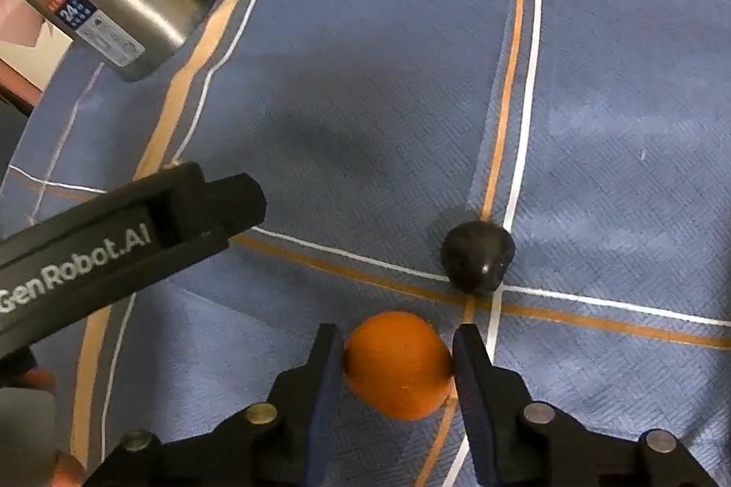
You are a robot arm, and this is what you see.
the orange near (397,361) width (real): 3 centimetres
